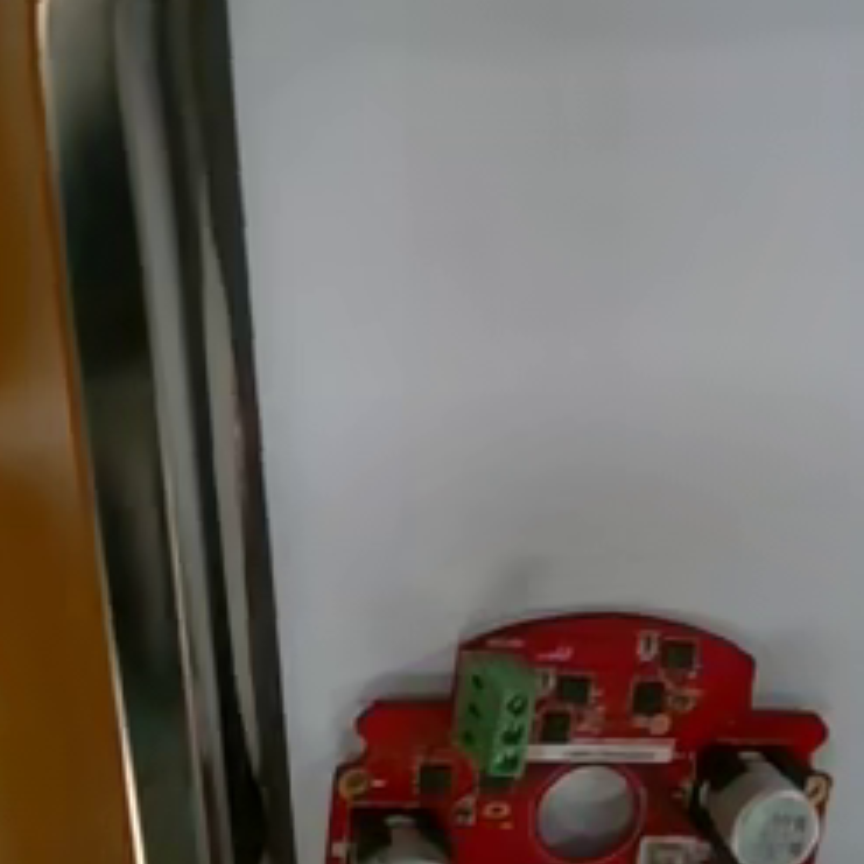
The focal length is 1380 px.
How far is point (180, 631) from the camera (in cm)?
19.9
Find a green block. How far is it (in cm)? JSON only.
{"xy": [494, 701], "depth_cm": 23.0}
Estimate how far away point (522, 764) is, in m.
0.233
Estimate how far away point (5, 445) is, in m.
0.215
